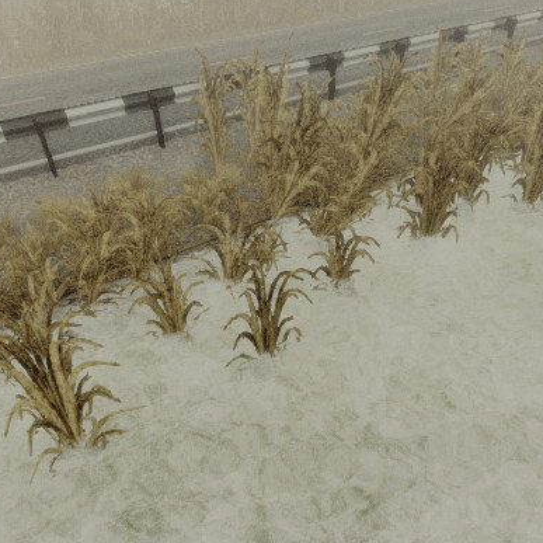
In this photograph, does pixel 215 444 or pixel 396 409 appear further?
pixel 396 409

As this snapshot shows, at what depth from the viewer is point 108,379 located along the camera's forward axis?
4.98 metres

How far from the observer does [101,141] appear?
8.56 meters

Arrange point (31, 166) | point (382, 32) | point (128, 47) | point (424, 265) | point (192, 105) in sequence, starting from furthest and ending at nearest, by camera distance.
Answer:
point (128, 47) > point (382, 32) > point (192, 105) > point (31, 166) > point (424, 265)

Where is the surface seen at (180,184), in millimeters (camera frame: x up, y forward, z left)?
(1351, 7317, 1474)

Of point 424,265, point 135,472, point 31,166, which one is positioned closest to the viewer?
point 135,472

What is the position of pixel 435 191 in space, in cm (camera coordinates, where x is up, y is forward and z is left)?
(98, 596, -208)

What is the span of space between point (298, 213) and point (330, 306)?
1.37m

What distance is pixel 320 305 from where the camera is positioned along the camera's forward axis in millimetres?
6002

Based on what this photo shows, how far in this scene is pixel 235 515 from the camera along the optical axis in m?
3.68

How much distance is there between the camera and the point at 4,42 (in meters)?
16.4

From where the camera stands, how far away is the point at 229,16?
2002cm

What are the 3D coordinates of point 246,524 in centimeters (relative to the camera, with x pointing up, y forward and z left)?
(-216, 362, 22)

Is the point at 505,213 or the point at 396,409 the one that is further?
the point at 505,213

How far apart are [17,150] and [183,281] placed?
4705mm

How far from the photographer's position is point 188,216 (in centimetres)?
650

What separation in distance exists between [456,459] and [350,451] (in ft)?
3.21

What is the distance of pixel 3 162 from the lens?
785cm

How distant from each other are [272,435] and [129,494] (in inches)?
57.0

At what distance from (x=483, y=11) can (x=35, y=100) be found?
52.3 ft

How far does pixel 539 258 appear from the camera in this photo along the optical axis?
6763 mm

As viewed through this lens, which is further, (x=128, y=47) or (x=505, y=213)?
(x=128, y=47)

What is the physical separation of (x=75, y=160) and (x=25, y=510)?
6.06 m
